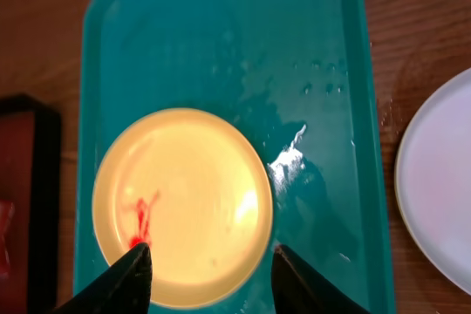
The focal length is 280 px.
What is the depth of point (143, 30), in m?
0.33
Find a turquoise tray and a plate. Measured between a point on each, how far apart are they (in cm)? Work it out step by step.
Turquoise tray: pixel (260, 61), depth ≈ 28.2 cm
Plate: pixel (182, 192), depth ≈ 28.9 cm
Gap in the image plane ≈ 15.3 cm
Depth gap = 28.9 − 28.2 = 0.7 cm
Distance = √(gap in the image plane² + depth gap²) = √(15.3² + 0.7²) = 15.3 cm
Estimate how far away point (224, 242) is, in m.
0.27
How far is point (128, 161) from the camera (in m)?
0.31
